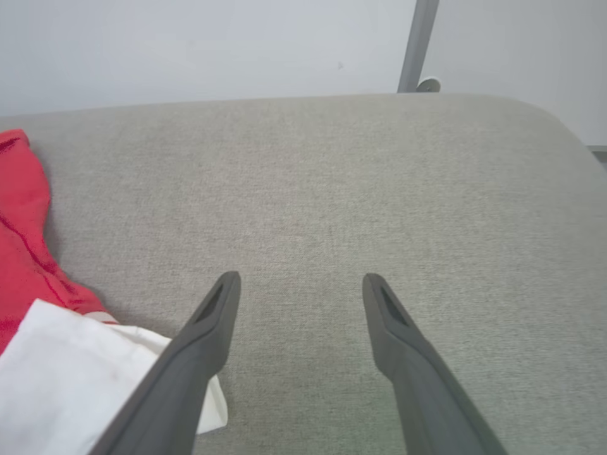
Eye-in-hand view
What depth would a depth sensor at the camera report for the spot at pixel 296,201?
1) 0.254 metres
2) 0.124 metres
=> 1) 0.254 metres
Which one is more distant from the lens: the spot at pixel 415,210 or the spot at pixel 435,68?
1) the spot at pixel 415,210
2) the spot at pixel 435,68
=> 2) the spot at pixel 435,68
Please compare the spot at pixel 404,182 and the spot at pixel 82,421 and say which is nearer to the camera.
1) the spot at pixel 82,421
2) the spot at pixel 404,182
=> 1) the spot at pixel 82,421
